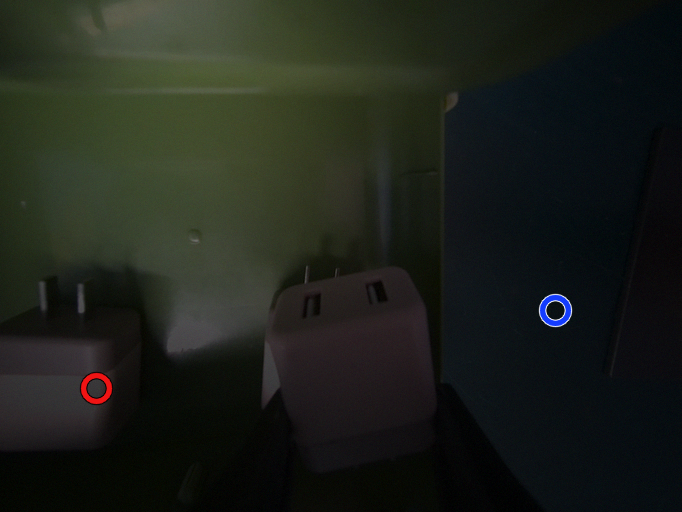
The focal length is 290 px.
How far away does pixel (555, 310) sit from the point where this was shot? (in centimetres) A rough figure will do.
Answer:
16 cm
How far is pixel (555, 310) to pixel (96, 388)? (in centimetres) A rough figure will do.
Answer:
22 cm
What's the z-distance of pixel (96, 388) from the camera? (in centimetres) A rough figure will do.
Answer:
11 cm
